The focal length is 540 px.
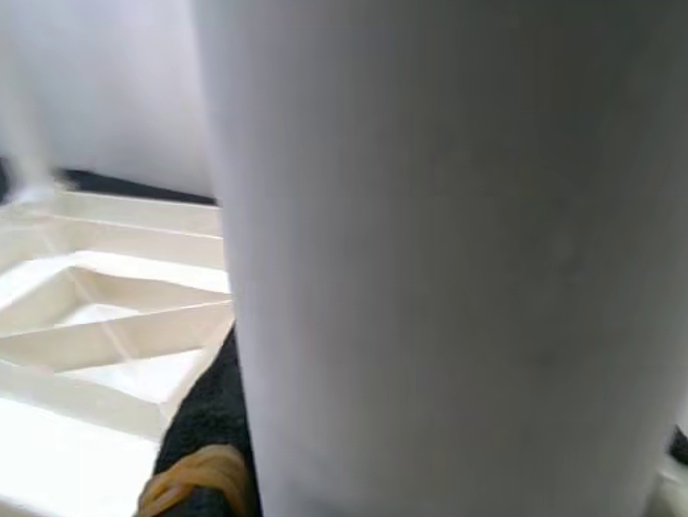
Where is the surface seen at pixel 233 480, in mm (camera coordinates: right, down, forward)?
(-15, 30, 73)

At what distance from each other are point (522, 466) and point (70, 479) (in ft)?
0.741

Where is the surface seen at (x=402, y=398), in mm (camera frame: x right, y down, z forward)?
(7, 16, 60)

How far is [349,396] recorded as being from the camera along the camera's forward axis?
0.202 ft

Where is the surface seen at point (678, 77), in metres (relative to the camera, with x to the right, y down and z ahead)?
(0.029, -0.016, 0.046)

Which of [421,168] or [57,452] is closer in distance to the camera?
[421,168]

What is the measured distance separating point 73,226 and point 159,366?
171 millimetres

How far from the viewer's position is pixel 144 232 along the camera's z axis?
0.383m

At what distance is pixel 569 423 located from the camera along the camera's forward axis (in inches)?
2.34

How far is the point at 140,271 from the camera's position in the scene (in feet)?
1.172

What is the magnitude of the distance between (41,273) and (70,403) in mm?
128

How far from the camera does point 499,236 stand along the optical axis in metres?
0.051

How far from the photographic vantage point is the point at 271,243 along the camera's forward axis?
2.26 inches

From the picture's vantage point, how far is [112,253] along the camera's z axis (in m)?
0.380

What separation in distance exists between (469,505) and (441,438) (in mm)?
11

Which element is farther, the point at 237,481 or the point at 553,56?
the point at 237,481

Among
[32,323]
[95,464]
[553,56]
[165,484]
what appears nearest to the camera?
[553,56]

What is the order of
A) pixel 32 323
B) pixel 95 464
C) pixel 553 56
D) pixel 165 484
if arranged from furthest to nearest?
pixel 32 323, pixel 95 464, pixel 165 484, pixel 553 56

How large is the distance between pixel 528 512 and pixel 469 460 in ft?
0.038

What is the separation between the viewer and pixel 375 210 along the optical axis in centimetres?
5.1

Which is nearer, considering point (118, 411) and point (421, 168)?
point (421, 168)

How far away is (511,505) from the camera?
0.213 feet

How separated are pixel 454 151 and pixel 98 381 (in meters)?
0.280
